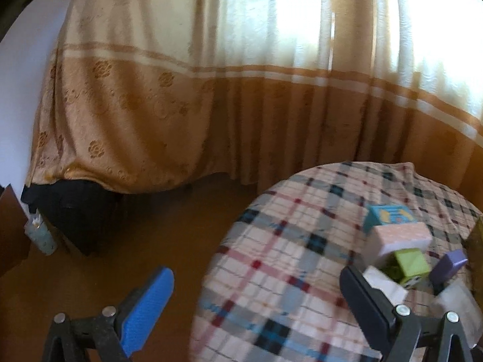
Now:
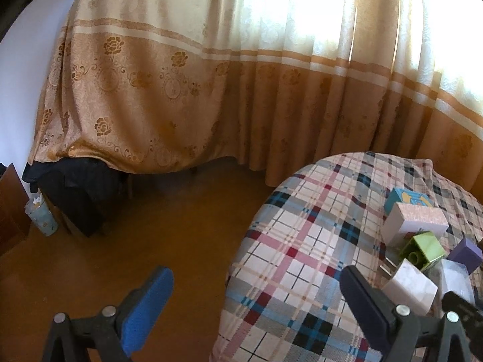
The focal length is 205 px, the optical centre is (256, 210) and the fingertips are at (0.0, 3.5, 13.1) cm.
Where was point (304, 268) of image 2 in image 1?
[267, 278]
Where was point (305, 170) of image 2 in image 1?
[277, 186]
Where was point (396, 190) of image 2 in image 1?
[373, 209]
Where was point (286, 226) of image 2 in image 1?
[253, 241]
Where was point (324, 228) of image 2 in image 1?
[290, 240]
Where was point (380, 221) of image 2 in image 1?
[351, 230]
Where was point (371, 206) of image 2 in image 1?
[342, 216]
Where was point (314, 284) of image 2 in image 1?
[275, 292]
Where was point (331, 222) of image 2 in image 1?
[298, 235]
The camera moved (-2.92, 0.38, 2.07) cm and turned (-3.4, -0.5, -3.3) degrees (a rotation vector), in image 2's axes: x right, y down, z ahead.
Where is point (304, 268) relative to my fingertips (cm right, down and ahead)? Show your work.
Match in image 1: (267, 278)
Lens distortion: small
Without the rotation = (267, 278) rotated by (3.4, 0.5, 3.3) degrees = (265, 265)
Parallax in x = 265 - 304 = -39 px
Pixels from centre = 265 - 256 = 9 px
Depth = (focal length * move right - pixels from centre * move ahead) / parallax = (205 * (-2.92) - 9 * 2.07) / (-39) = (-598.6 - 18.63) / (-39) = -617.23 / (-39) = 15.8 cm
Right of the camera ~ 3.9 cm
Down from the camera ~ 4.7 cm
From the fingertips = (right, down, depth) - fingertips = (3.9, 4.7, 15.8) - (0.0, 3.5, 13.1) = (3.9, 1.2, 2.7) cm
Between the fingers? no
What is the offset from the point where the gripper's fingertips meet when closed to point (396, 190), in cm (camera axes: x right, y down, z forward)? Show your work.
Match in image 1: (373, 209)
Lens distortion: too large to triangulate
Depth ~ 20.1 cm
Right of the camera ~ 16.6 cm
Down from the camera ~ -2.3 cm
From the fingertips = (right, down, depth) - fingertips = (16.6, -2.3, 20.1) - (0.0, 3.5, 13.1) = (16.6, -5.8, 7.0) cm
Between the fingers? no
